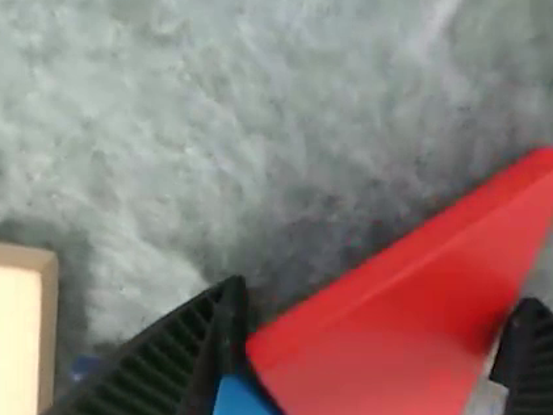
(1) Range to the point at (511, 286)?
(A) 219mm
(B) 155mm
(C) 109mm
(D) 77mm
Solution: (C)
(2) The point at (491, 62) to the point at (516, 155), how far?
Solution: 19mm
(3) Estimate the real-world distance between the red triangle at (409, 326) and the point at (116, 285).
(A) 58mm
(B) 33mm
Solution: (A)
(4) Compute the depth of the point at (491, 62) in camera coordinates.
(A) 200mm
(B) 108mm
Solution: (B)
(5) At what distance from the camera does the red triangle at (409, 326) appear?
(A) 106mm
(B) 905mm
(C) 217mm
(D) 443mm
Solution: (A)
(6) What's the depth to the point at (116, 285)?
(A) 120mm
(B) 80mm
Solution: (A)
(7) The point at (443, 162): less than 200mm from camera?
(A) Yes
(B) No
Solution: (A)
